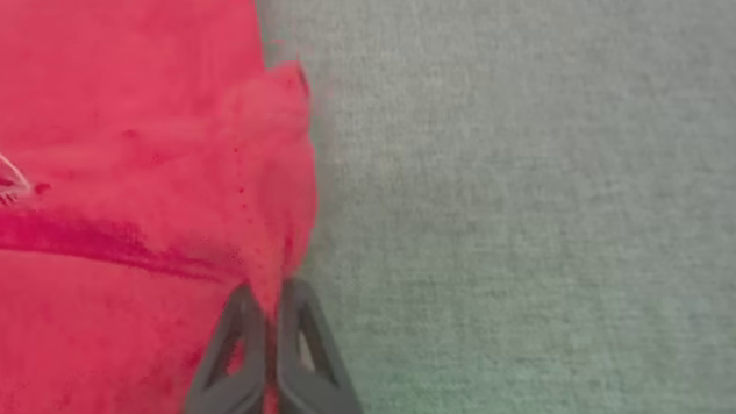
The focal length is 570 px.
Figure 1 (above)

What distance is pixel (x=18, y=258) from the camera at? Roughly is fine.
13 centimetres

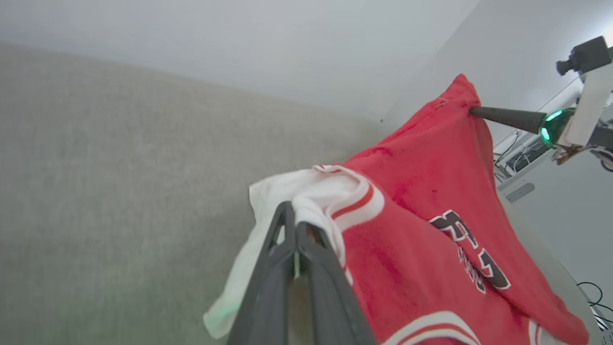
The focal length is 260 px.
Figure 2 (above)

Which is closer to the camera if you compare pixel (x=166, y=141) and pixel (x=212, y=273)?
pixel (x=212, y=273)

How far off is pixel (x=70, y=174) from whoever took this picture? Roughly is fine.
16 centimetres

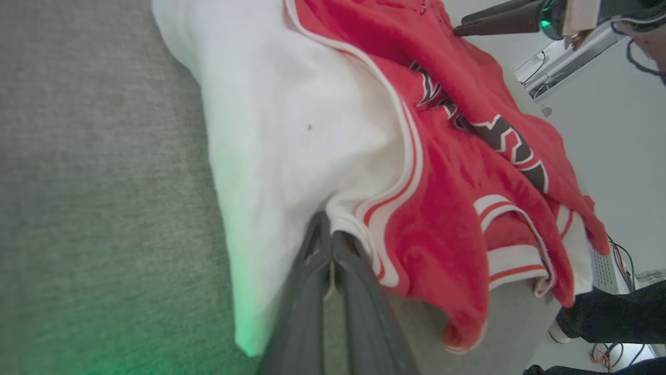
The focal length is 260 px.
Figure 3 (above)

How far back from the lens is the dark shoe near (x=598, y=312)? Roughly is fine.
70 centimetres

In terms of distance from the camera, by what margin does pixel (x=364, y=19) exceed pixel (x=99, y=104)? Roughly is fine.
6 centimetres

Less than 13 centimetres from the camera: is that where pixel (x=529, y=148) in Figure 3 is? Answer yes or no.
no

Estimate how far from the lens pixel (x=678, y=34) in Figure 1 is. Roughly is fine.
21 centimetres

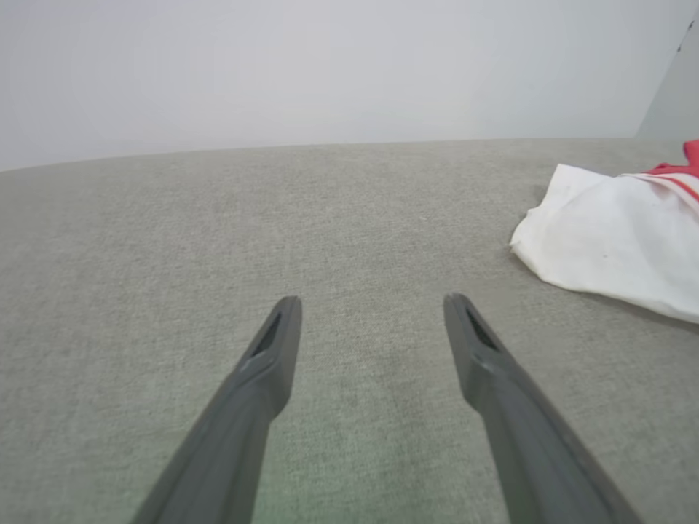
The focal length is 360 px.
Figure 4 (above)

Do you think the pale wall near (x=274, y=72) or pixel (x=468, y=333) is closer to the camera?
pixel (x=468, y=333)

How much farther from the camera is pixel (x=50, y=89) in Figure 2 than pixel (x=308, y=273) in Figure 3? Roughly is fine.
13 centimetres

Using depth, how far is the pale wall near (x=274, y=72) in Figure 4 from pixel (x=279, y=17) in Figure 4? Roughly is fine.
6 centimetres

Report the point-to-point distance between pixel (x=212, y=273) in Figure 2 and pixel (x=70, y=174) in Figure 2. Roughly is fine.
11 centimetres

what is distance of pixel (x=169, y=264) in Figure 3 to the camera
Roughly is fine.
7 centimetres

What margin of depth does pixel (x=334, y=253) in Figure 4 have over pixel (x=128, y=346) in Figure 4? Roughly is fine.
4 centimetres

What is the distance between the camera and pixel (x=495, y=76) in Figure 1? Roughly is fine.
19 centimetres

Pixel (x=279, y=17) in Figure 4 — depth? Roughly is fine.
43 centimetres

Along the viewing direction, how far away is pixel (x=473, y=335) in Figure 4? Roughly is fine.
8 centimetres

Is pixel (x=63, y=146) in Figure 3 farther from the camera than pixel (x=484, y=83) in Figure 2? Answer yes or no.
no

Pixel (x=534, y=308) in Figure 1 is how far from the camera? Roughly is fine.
15 centimetres

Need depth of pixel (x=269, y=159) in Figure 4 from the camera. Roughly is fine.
32 centimetres

